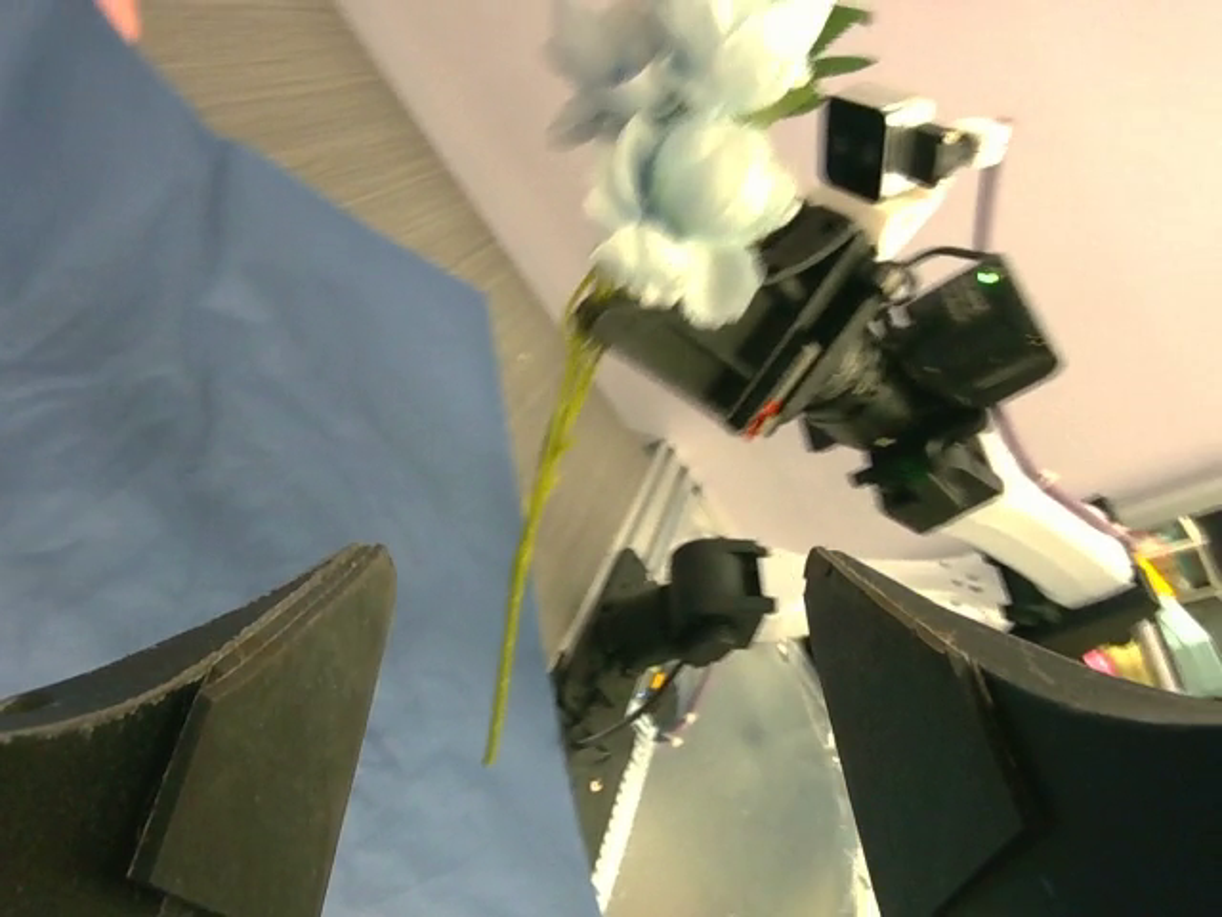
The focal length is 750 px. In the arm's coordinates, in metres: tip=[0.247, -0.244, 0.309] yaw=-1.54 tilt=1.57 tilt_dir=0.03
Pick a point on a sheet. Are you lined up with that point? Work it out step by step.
Sheet: pixel (249, 390)
Where the gripper would land if lowered vertically: (31, 814)
Offset right in the image ≈ 0.013 m
Offset up in the image ≈ 0.245 m
Image right, in the arm's axes = (cos(yaw), sin(yaw)) = (cos(-1.54), sin(-1.54)) = (0.031, -1.000)
Image up, in the arm's axes = (-sin(yaw), cos(yaw)) = (1.000, 0.031)
Move = offset right × image right + offset up × image up = 0.013 × (0.031, -1.000) + 0.245 × (1.000, 0.031) = (0.245, -0.005) m
Target = tip + move = (0.247, -0.244) + (0.245, -0.005) = (0.492, -0.249) m
Distance to move = √(0.245² + (-0.005)²) = 0.245 m
Lined up (within 0.02 m)? 0.245 ≥ 0.02, so no
